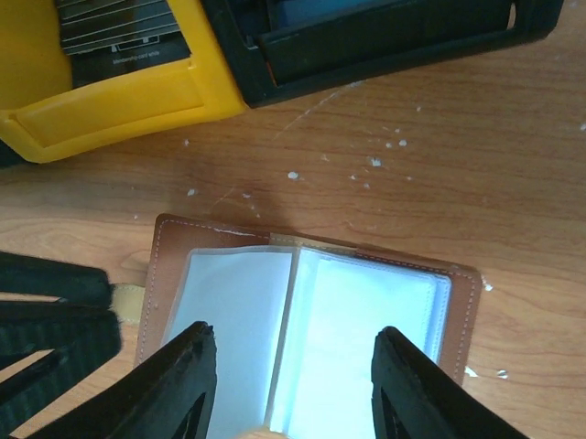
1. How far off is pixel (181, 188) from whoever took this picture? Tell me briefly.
The z-distance from the camera to pixel (181, 188) is 198 millimeters.
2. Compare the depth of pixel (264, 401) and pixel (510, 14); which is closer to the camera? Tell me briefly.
Comparing pixel (264, 401) and pixel (510, 14), the smaller distance from the camera belongs to pixel (510, 14).
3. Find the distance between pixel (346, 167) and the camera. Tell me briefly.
From the viewpoint of this photo, pixel (346, 167) is 176 millimeters away.
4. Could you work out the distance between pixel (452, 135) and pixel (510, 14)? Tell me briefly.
In the real scene, pixel (452, 135) and pixel (510, 14) are separated by 51 millimeters, point to point.
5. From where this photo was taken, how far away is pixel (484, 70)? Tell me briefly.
Pixel (484, 70) appears at a camera distance of 160 millimeters.
